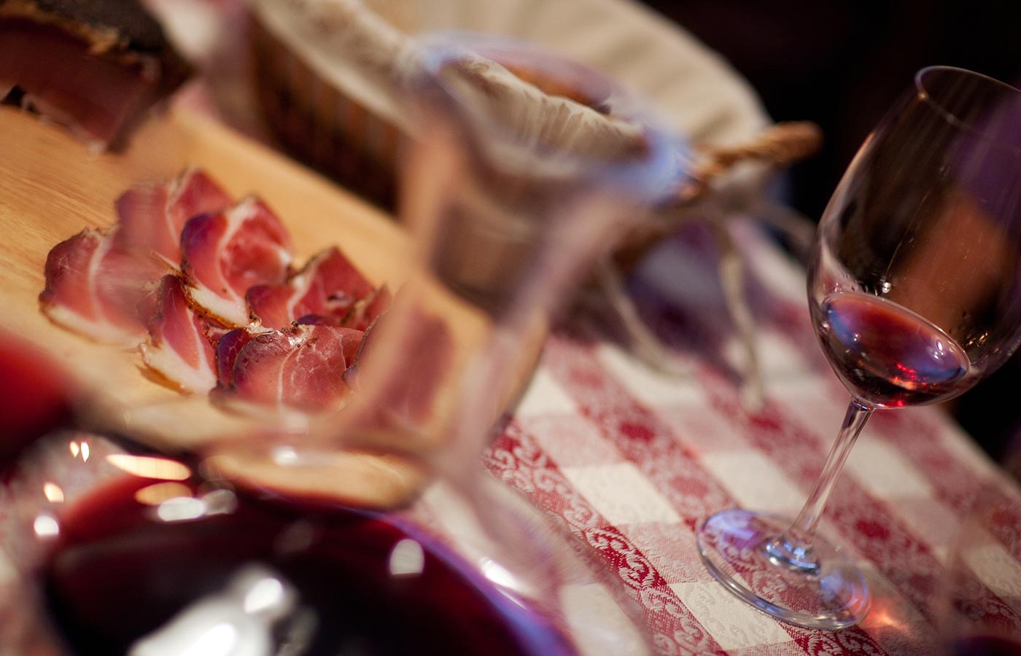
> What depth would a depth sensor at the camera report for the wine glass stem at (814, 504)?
About 20.3 in.
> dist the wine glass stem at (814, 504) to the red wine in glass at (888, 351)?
About 3.0 in.
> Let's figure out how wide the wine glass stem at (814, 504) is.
About 0.3 in.
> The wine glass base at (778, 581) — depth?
About 19.9 in.
